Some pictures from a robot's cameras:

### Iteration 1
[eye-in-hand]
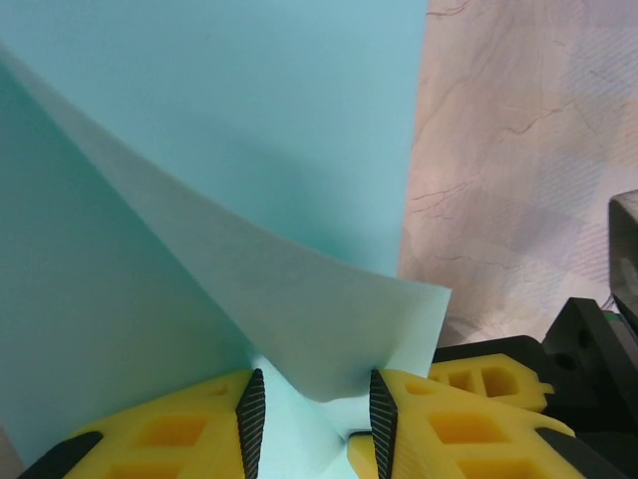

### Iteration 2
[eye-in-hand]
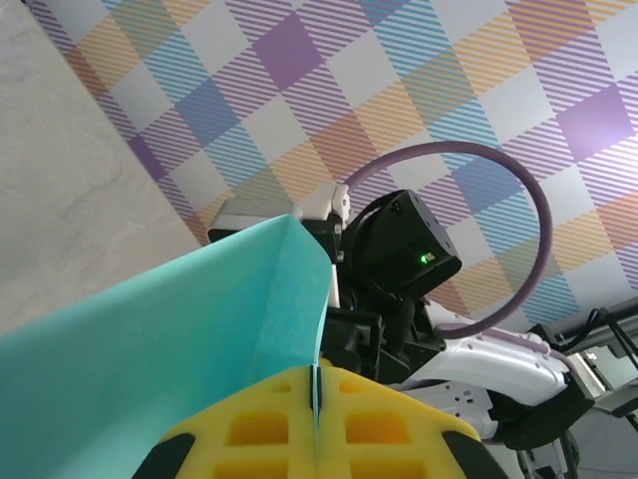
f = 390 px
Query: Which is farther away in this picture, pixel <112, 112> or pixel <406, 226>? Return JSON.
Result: {"estimate": "pixel <112, 112>"}
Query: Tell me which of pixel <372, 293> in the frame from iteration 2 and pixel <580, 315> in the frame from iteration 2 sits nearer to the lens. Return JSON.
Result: {"estimate": "pixel <372, 293> in the frame from iteration 2"}
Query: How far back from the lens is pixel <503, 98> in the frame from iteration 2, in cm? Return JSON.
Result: {"estimate_cm": 61.5}
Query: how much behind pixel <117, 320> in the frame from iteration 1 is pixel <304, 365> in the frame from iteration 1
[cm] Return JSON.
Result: {"estimate_cm": 3.0}
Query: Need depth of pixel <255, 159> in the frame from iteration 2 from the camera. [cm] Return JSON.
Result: {"estimate_cm": 71.0}
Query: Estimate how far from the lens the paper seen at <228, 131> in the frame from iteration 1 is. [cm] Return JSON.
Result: {"estimate_cm": 6.8}
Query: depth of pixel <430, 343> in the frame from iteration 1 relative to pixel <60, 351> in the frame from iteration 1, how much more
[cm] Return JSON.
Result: {"estimate_cm": 5.2}
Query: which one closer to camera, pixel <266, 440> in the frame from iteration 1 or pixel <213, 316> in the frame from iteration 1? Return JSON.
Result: {"estimate": "pixel <213, 316> in the frame from iteration 1"}
